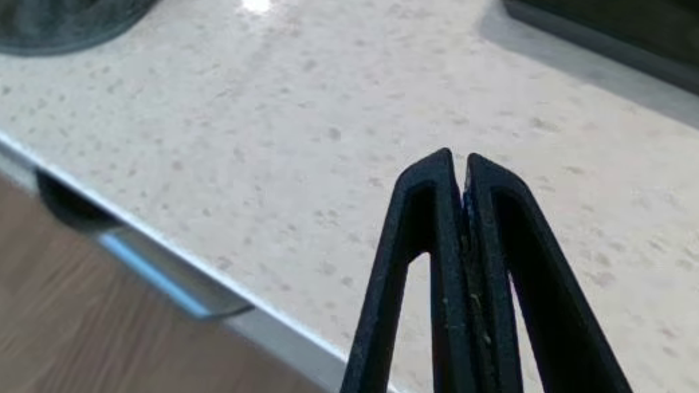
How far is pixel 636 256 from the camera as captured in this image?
0.274m

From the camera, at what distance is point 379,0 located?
334mm

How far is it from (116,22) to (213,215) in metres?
0.095

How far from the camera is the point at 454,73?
1.033 feet

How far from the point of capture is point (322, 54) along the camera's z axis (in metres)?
0.332

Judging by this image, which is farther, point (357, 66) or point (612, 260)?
point (357, 66)

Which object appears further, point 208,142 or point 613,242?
point 208,142

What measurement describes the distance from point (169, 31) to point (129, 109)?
3.6cm

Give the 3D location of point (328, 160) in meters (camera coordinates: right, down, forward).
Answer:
(-0.008, -0.013, 0.314)

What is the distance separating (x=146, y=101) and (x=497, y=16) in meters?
0.138

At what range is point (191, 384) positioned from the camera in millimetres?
1181

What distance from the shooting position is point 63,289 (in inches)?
50.98

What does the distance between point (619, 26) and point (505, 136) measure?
5.5cm

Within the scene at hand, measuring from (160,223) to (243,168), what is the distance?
36 mm

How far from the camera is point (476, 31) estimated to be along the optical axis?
31.9 cm

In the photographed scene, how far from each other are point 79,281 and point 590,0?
44.02 inches

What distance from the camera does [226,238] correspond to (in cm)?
31.1

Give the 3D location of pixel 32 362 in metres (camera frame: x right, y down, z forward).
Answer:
(-0.459, 0.242, 1.261)

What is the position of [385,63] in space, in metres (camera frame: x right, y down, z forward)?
(0.013, -0.049, 0.324)

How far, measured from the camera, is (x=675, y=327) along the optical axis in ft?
0.865
